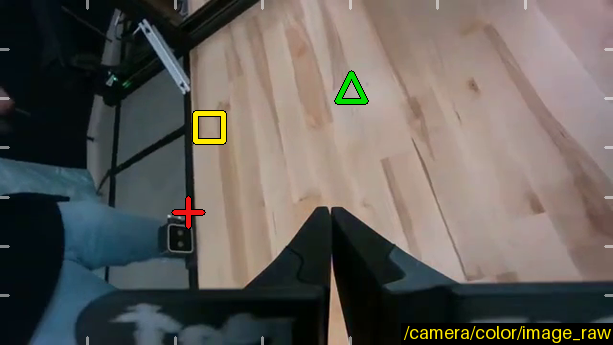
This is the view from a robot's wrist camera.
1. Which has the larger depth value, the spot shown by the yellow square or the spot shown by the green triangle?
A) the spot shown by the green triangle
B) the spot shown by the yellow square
B) the spot shown by the yellow square
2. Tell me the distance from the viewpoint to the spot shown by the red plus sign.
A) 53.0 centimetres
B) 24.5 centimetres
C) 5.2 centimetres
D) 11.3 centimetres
A) 53.0 centimetres
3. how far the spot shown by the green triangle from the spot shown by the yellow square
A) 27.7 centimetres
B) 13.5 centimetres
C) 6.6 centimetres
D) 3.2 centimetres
A) 27.7 centimetres
